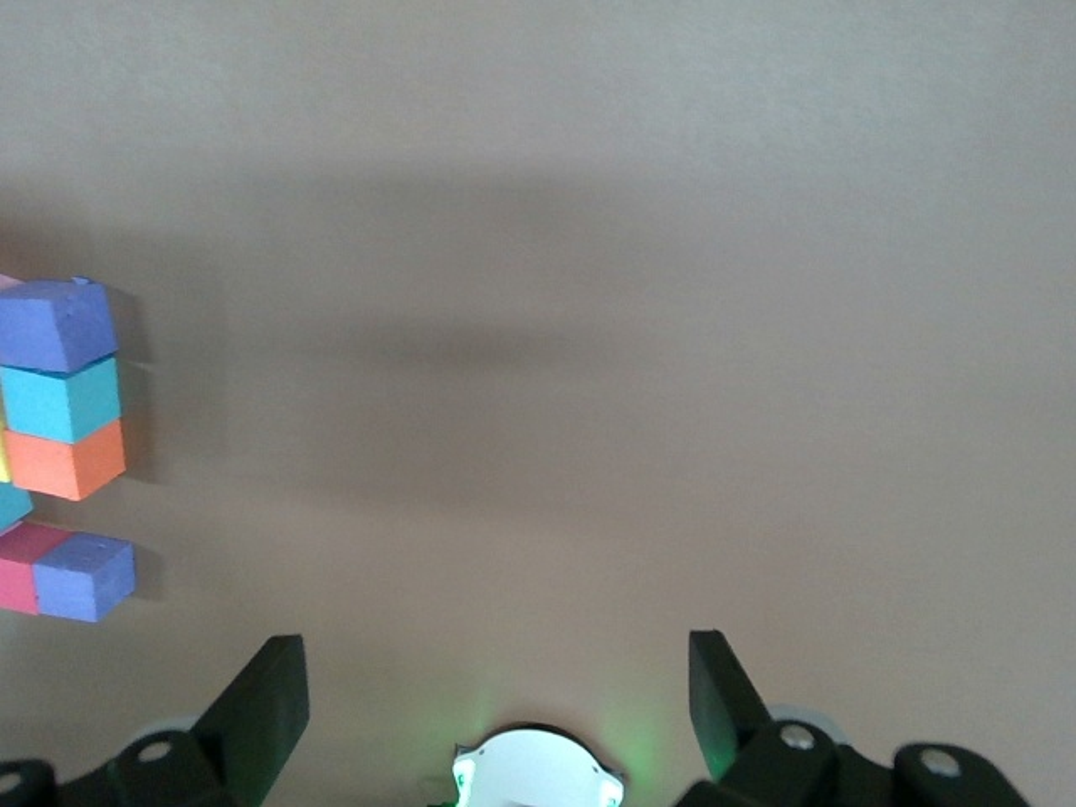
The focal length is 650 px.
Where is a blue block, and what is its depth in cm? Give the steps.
Position in the image: (84, 579)
Edges: (84, 533), (84, 619)
Apparent size = 619 - 533 = 86 px
True size ≈ 8.5 cm
Distance from the camera = focal length * true size / apparent size = 650 * 8.5 / 86 = 64.2 cm
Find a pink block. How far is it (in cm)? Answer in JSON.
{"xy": [24, 542], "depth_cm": 64.2}
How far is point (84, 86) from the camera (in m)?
0.492
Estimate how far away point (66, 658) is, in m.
0.756
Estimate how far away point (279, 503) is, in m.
0.624
